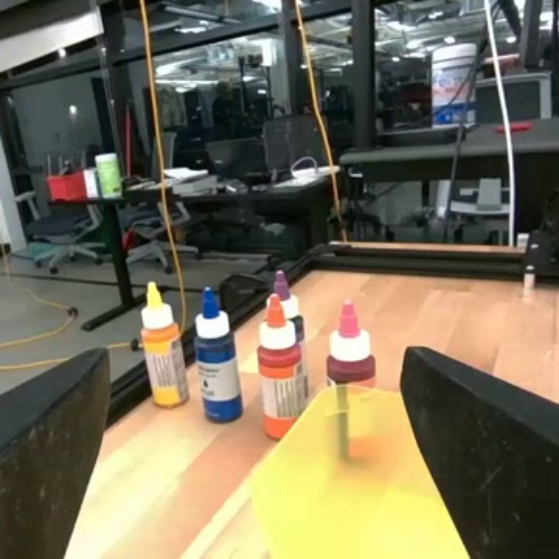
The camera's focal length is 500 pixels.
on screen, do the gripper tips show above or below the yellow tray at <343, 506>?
above
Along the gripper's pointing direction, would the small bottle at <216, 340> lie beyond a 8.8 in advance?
yes
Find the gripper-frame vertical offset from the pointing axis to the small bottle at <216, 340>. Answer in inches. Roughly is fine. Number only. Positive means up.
-5
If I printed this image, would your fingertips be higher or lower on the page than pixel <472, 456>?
higher
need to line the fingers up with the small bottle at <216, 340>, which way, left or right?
left
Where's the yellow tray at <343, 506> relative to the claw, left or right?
right
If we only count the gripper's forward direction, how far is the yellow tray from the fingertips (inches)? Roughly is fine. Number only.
7
